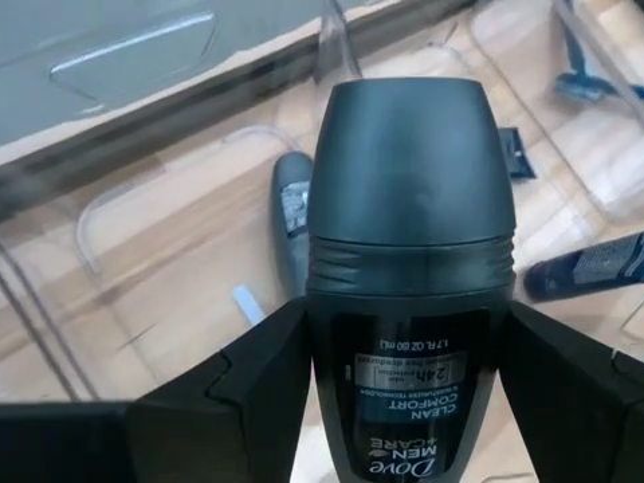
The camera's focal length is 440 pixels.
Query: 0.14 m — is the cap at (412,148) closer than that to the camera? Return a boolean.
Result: True
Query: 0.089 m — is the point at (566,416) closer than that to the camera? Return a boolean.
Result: True
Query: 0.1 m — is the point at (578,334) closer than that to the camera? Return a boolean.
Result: True
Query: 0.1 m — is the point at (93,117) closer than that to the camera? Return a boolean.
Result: False
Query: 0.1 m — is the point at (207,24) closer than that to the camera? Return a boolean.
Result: False
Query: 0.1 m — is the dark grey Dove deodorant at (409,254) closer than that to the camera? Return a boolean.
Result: True
